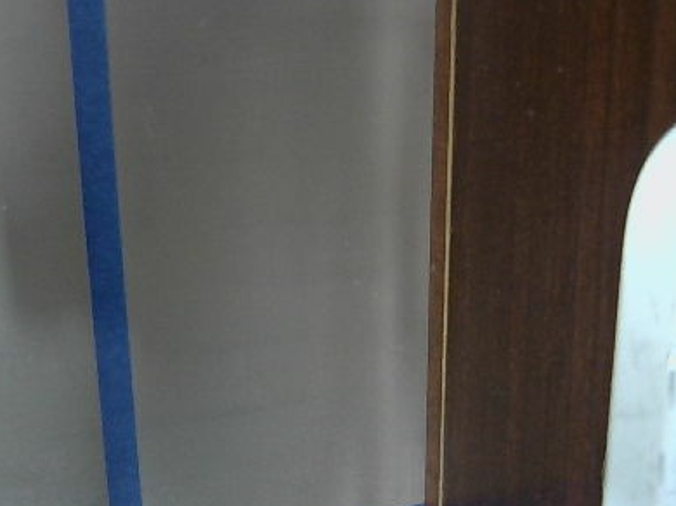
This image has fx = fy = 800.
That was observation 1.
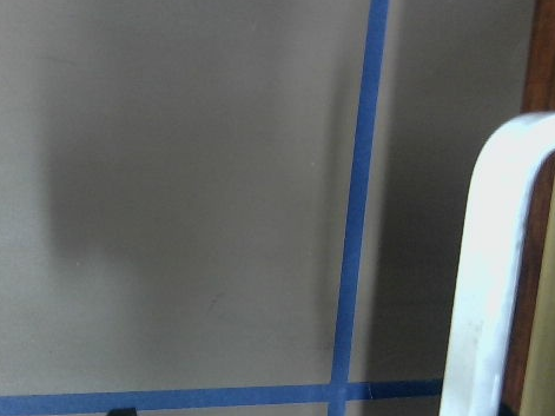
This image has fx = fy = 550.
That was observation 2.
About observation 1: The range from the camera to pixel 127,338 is 24 cm.
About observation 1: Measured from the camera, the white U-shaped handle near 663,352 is 12 cm away.
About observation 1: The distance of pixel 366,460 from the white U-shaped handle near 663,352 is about 17 cm.
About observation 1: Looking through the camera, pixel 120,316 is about 24 cm away.
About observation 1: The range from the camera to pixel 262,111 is 24 cm.
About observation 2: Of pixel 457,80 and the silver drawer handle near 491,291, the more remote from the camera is pixel 457,80.
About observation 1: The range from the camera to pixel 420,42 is 26 cm.
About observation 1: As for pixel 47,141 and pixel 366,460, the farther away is pixel 366,460.
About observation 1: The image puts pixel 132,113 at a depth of 23 cm.
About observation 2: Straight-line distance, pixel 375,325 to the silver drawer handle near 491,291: 16 cm.
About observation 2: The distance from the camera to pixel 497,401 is 13 cm.
